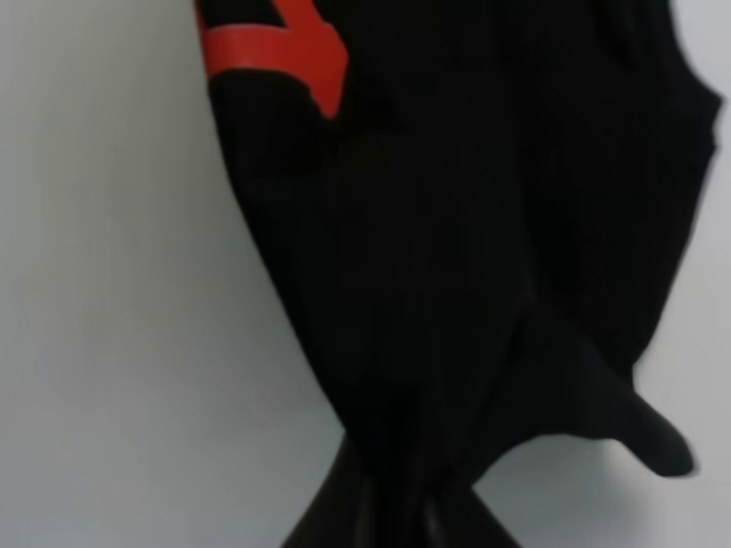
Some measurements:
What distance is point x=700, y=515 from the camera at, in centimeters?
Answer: 33.4 cm.
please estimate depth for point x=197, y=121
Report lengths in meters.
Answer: 0.271 m.
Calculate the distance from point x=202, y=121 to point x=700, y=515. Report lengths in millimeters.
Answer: 292 mm.
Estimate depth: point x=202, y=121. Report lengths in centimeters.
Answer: 27.2 cm.
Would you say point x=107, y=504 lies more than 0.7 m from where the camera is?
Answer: No.
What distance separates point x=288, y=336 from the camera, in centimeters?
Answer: 29.1 cm.
